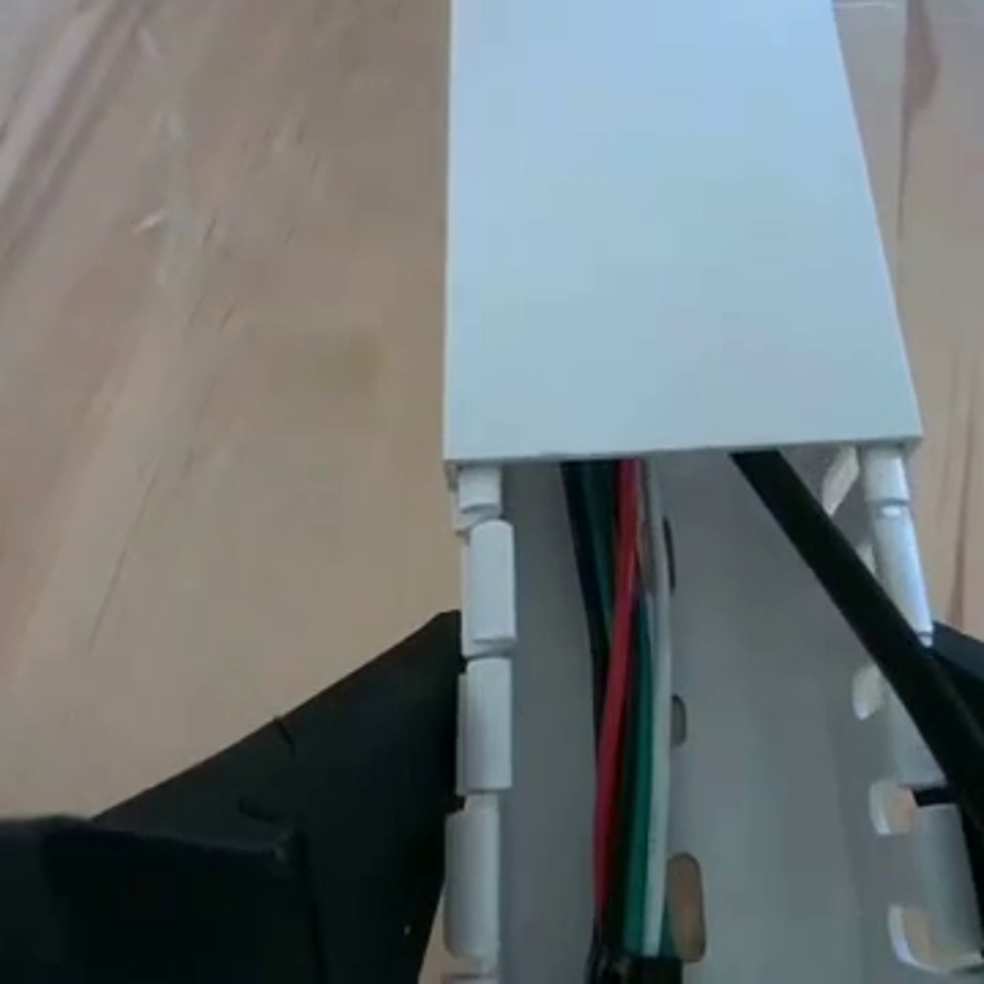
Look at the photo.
> The flat white lid seen at (665, 220): nearer than 9.1 cm to the end effector's fingertips?
[A] Yes
[B] No
A
